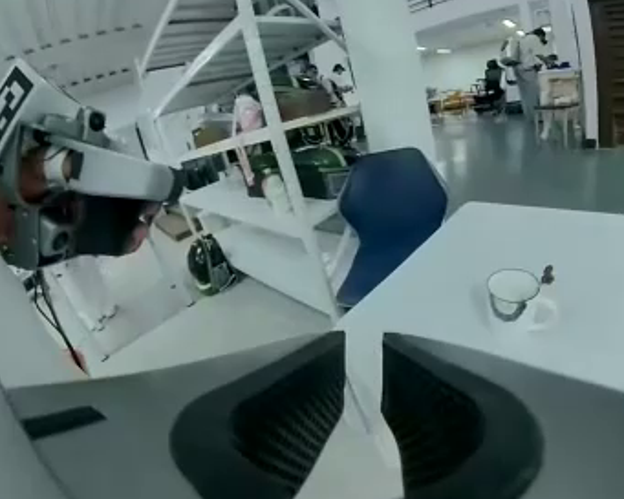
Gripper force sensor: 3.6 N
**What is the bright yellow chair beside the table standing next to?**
The chair beside the table is dark blue, not bright yellow, and it stands next to the white shelving.

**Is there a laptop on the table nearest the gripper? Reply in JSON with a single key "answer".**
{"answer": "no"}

**Report the point-to-point distance between the surface at 474,331 and the cup at 516,291. Reply in plain English.**
distance from the surface at 474,331 to the cup at 516,291 is roughly 0.11 m

**Camera-to-cup at 516,291 range? Reply in plain English.**
The range from the camera to the cup at 516,291 is 0.34 m.

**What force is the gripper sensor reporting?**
3.6 N

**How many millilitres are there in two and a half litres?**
There are 2,500 millilitres in two and a half litres.

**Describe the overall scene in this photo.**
The view looks past two dark gripper jaws into a bright indoor workspace with a pale floor. A white table stands on the right, with a chair beside it and metal shelving holding various items behind. Part of another robotic device is visible on the left, and people can be seen in the background.

